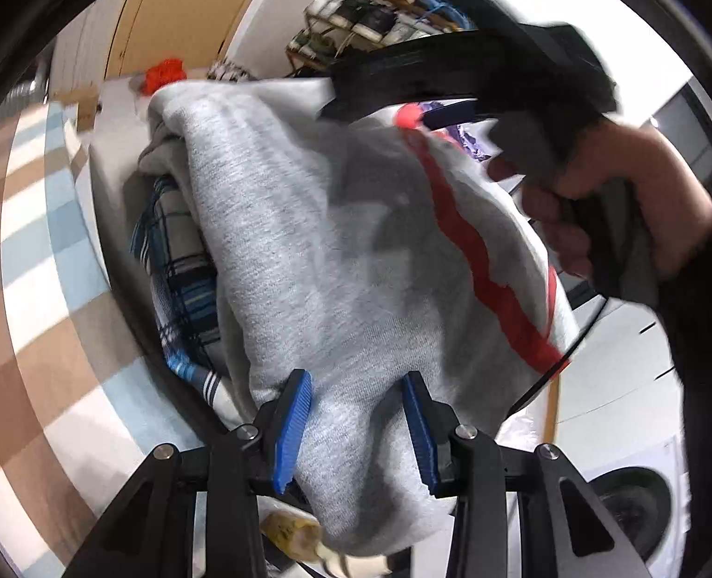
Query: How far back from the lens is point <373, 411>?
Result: 115 mm or so.
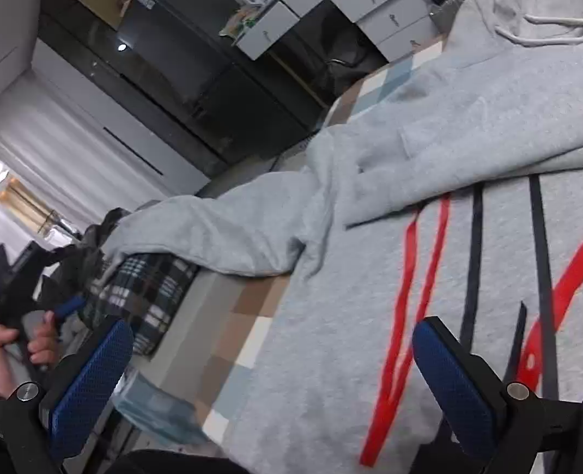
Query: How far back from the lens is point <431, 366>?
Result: 97 mm or so.
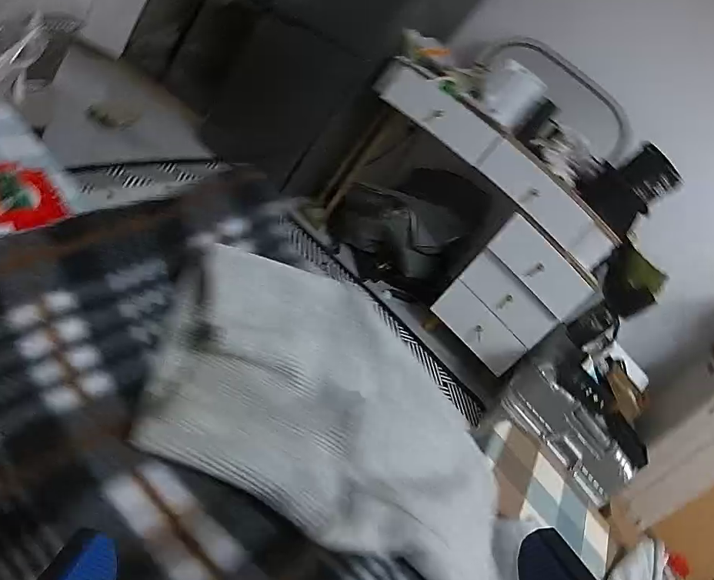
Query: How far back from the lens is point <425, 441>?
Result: 203 mm or so.
